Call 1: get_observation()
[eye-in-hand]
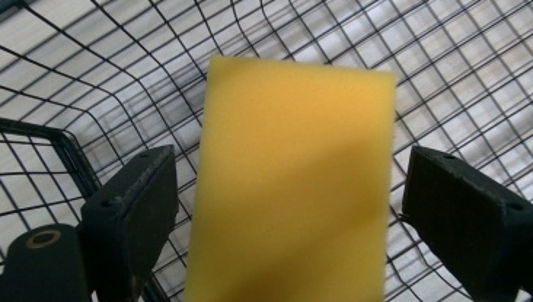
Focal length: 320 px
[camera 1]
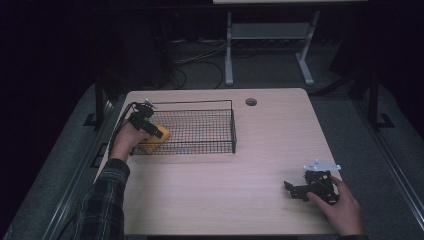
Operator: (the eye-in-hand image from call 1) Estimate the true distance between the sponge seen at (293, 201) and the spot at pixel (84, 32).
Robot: ~12.6 centimetres.
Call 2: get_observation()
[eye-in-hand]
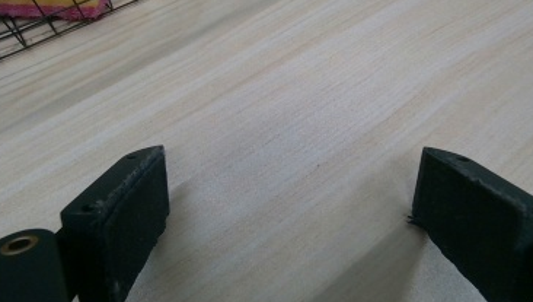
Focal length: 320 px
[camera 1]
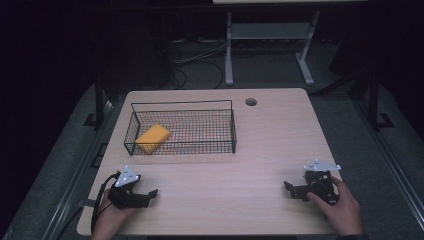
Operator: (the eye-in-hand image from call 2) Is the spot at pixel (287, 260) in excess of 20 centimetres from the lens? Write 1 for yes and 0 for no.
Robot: 0
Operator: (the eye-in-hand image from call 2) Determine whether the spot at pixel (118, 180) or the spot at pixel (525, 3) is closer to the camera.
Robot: The spot at pixel (118, 180).
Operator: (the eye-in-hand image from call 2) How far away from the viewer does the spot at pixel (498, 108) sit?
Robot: ~12.7 centimetres.
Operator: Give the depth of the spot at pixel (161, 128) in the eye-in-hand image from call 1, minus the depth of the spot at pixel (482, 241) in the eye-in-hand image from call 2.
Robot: 7.4 centimetres.
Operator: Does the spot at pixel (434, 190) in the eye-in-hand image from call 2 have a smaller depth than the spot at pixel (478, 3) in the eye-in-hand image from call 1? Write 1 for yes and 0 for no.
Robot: 1
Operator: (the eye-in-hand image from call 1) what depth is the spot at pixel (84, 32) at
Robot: ~14.6 centimetres.
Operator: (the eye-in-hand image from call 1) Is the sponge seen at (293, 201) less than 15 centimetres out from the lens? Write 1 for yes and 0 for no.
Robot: 1
